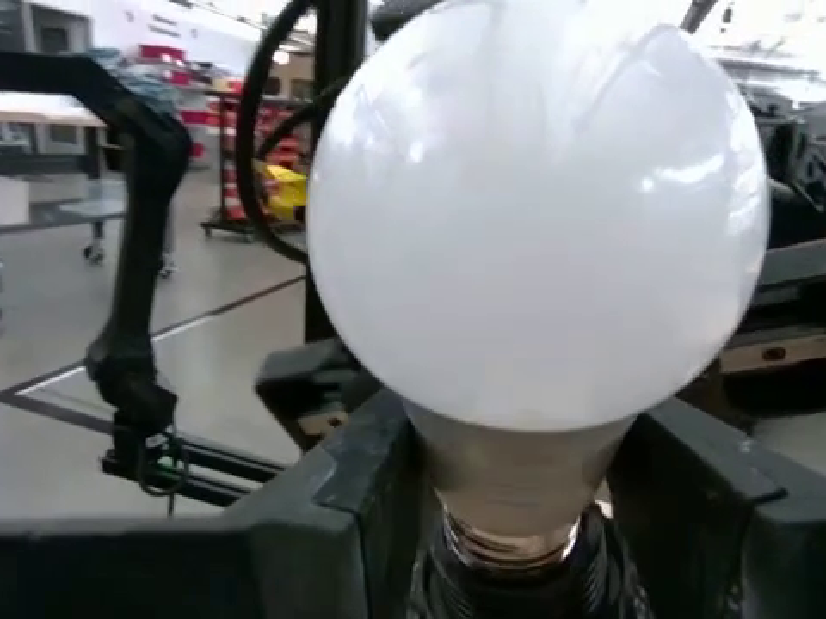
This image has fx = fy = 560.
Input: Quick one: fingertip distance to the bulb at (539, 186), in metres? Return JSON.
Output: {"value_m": 0.059}
